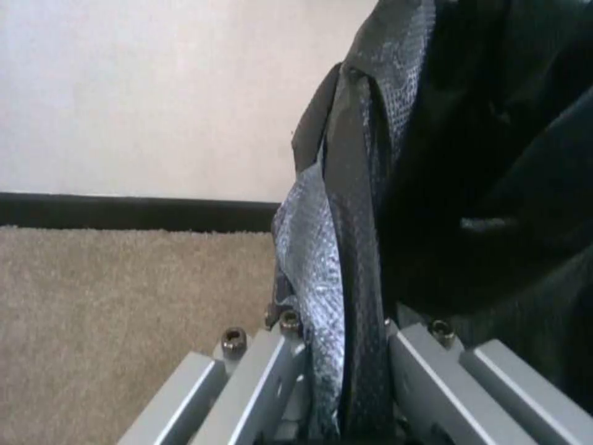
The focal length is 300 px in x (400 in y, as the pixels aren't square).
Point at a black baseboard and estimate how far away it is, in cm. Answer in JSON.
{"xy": [21, 209], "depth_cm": 46.4}
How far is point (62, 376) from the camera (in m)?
0.387
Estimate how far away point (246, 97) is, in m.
0.436
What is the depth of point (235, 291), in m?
0.511
